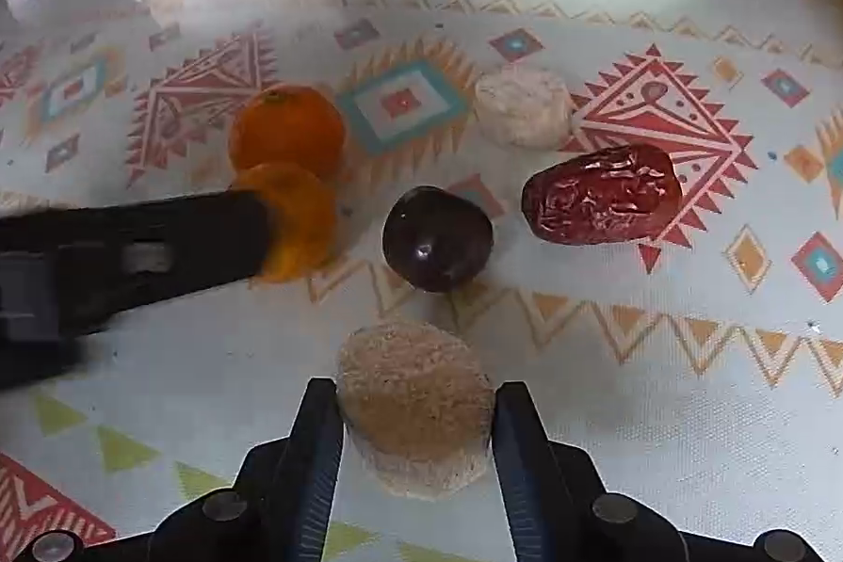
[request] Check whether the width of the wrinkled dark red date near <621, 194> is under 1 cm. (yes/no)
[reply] No.
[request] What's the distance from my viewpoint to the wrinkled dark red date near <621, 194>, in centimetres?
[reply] 14.1
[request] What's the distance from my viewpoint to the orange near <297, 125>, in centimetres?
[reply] 16.6
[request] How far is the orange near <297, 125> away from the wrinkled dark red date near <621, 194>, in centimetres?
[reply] 9.4
